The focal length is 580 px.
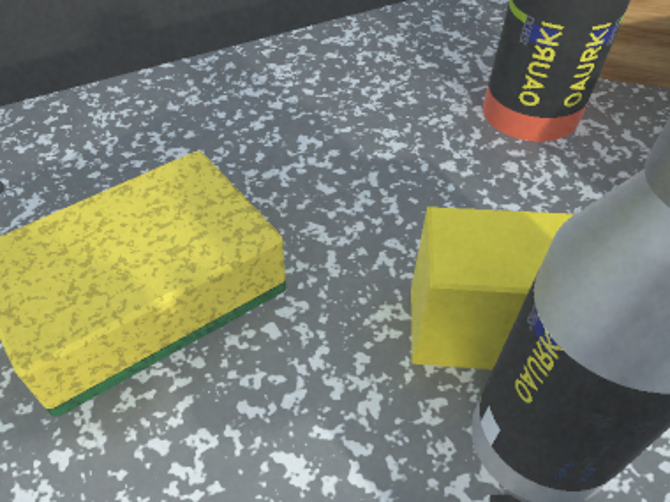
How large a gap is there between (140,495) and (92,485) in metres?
0.02

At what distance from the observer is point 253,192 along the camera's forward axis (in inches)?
11.92

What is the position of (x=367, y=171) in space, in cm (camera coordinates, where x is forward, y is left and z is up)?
(31.5, -1.7, 4.1)

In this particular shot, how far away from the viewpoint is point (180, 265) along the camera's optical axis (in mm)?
223

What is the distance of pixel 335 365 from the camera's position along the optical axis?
9.17 inches

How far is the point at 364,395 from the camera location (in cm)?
22.4

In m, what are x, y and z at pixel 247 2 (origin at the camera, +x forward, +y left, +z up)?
(0.646, 0.095, 0.264)

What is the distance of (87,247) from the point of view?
228 millimetres

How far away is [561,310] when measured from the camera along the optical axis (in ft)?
0.46

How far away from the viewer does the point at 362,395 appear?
0.735ft

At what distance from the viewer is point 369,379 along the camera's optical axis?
0.23 metres
